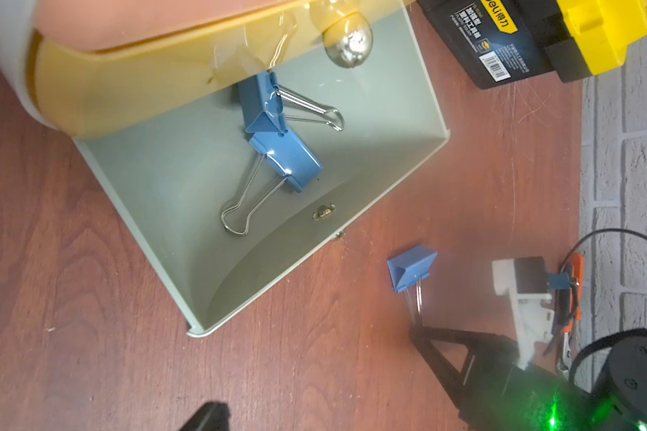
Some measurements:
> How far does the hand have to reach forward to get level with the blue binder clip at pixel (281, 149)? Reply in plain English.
The approach depth from the fingertips to the blue binder clip at pixel (281, 149) is about 18 cm.
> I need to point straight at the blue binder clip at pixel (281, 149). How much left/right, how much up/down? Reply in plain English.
For a straight-on approach to the blue binder clip at pixel (281, 149), shift the end effector 5 cm left and 1 cm up.
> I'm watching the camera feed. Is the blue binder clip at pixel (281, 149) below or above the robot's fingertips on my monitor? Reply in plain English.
In the frame, the blue binder clip at pixel (281, 149) is above the robot's fingertips.
